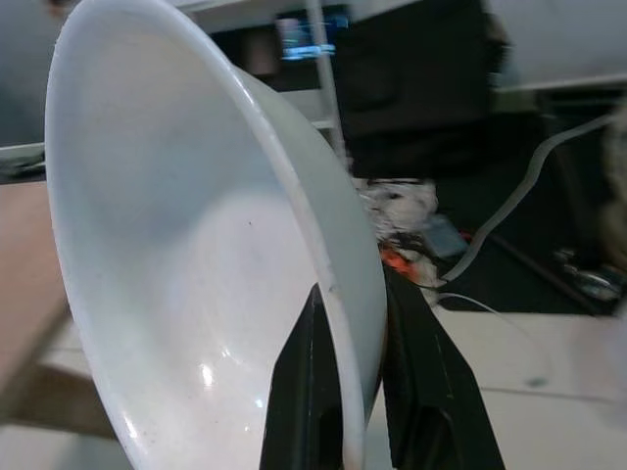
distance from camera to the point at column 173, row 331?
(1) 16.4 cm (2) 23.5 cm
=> (1)
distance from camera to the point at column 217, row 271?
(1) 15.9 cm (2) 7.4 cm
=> (1)
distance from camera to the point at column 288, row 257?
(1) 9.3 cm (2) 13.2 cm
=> (2)
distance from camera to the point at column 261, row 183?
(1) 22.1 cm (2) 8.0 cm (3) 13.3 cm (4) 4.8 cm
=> (3)
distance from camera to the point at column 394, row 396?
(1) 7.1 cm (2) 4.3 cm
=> (1)
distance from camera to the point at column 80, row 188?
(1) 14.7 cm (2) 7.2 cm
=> (1)
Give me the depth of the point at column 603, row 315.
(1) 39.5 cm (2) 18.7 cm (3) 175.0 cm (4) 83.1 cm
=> (4)
